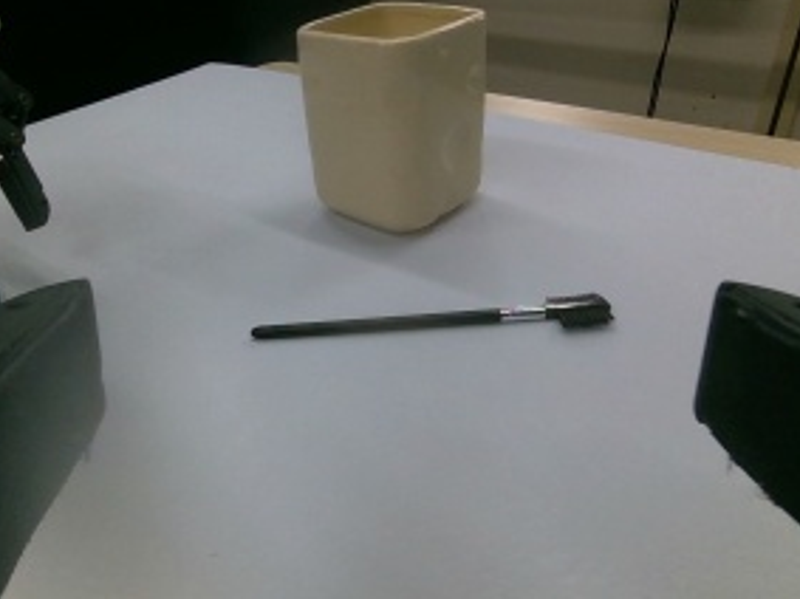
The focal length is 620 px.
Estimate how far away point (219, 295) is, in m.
0.316
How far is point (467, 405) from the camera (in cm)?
23.7
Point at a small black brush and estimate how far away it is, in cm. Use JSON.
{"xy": [578, 309], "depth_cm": 27.2}
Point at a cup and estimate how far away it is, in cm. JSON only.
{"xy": [388, 55], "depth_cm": 28.9}
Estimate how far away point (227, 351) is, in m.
0.277
